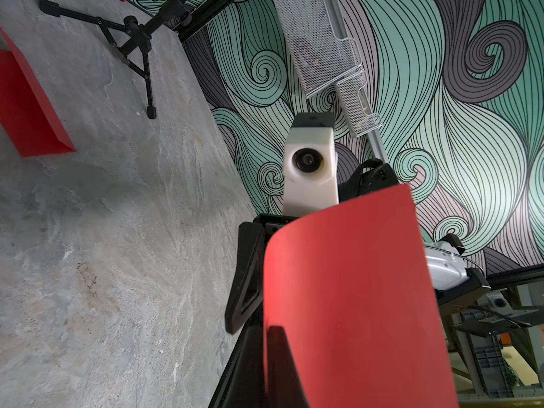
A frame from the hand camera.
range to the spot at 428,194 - 0.70 m
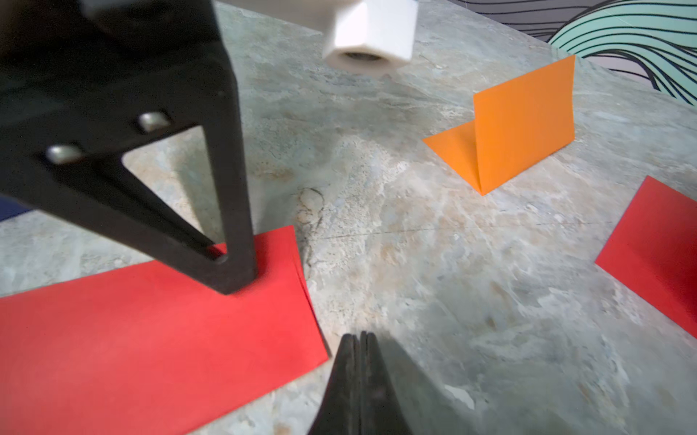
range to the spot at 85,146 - 0.06 m
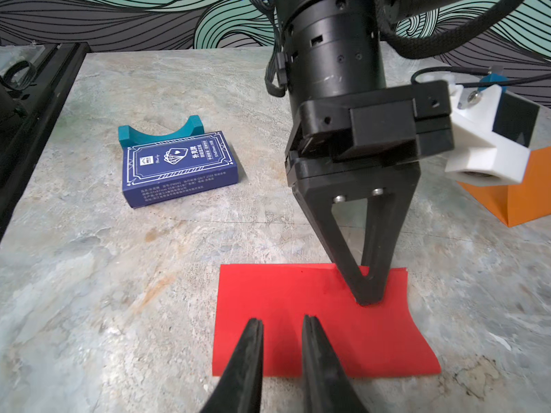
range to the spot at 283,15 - 0.13 m
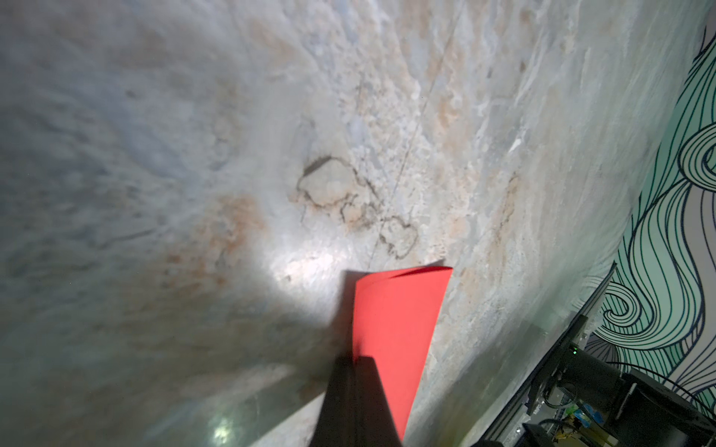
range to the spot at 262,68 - 0.05 m
